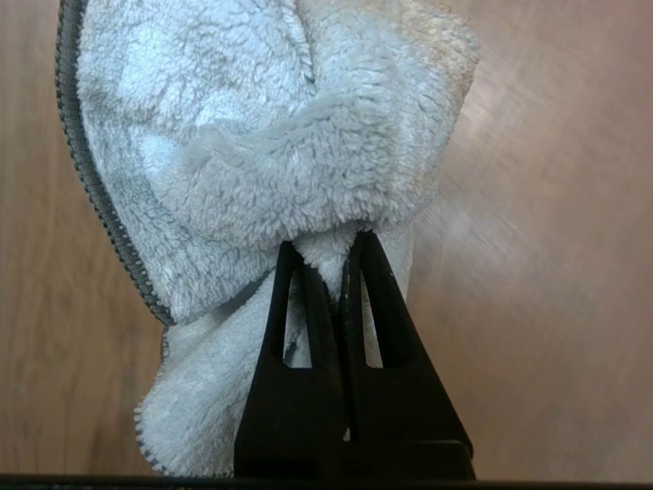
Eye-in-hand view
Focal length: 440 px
> How far away does pixel (52, 147) sit from the point where this was shot? Answer in metres.
around 0.265 meters
> Pixel (160, 210) vs pixel (590, 38), which is nearer the lens?
pixel (160, 210)
> Give me the range from the camera to pixel (643, 167). Answer in metres.
around 0.262 meters
> What's the camera depth reading for pixel (520, 440)? Answer in metres.
around 0.289 meters
